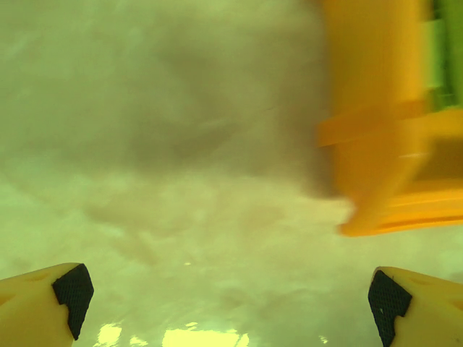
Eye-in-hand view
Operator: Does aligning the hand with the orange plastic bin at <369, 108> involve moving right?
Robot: yes
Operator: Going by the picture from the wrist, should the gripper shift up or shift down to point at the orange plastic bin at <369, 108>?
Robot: up
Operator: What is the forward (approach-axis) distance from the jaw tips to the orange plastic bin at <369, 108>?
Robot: roughly 48mm
